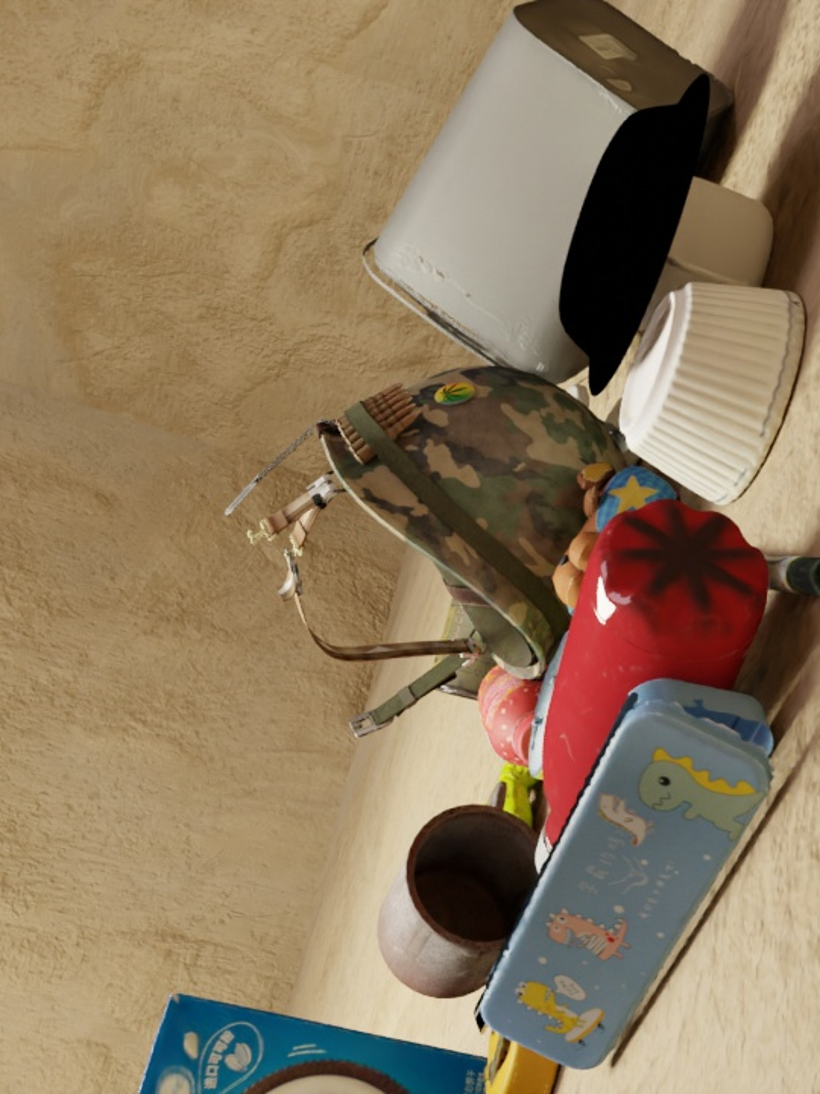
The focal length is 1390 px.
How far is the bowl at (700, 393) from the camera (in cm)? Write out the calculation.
Endpoints: (786, 290), (700, 498)
Actual span ≈ 11.5 cm
Span in pixels = √((786 − 700)² + (498 − 290)²) = 225 px
Depth = focal length × actual span ÷ span in pixels = 1390 × 11.5 ÷ 225 = 71.0 cm
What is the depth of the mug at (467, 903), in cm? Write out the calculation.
Endpoints: (500, 808), (412, 991)
Actual span ≈ 12.6 cm
Span in pixels = √((500 − 412)² + (991 − 808)²) = 203 px
Depth = focal length × actual span ÷ span in pixels = 1390 × 12.6 ÷ 203 = 86.3 cm
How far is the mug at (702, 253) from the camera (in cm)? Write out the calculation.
Endpoints: (698, 178), (650, 313)
Actual span ≈ 8.3 cm
Span in pixels = √((698 − 650)² + (313 − 178)²) = 143 px
Depth = focal length × actual span ÷ span in pixels = 1390 × 8.3 ÷ 143 = 80.7 cm
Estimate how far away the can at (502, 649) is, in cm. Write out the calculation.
Endpoints: (436, 688), (568, 612)
Actual span ≈ 11.2 cm
Span in pixels = √((568 − 436)² + (688 − 612)²) = 152 px
Depth = focal length × actual span ÷ span in pixels = 1390 × 11.2 ÷ 152 = 102.4 cm
